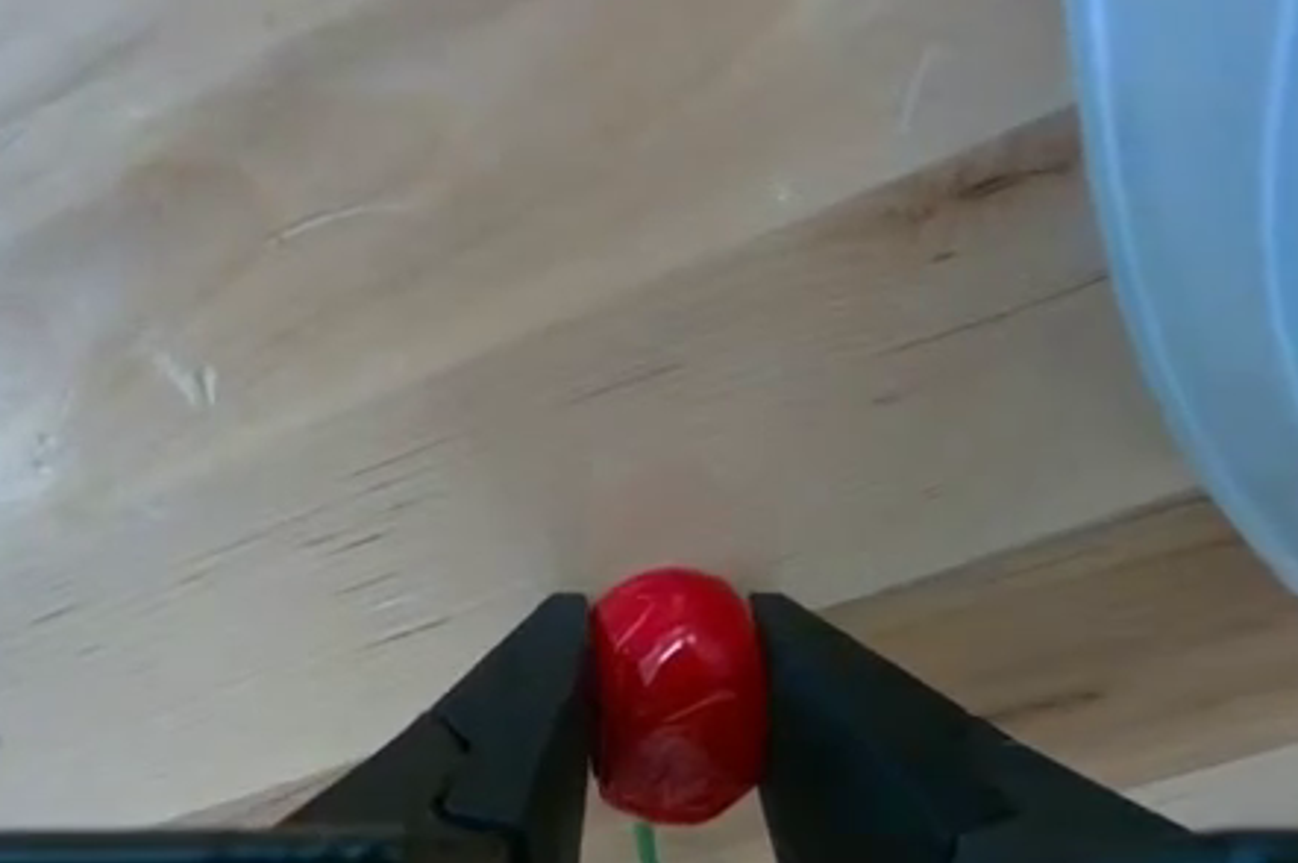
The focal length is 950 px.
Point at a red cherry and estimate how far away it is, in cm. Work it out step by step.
Position in the image: (679, 758)
Opposite edges: (676, 570), (681, 822)
Size in pixels = √((681 − 676)² + (822 − 570)²) = 252 px
True size ≈ 2.6 cm
Depth = focal length × true size ÷ size in pixels = 950 × 2.6 ÷ 252 = 9.8 cm
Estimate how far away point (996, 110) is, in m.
0.082
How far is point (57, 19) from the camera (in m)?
0.080
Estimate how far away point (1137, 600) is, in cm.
10.7
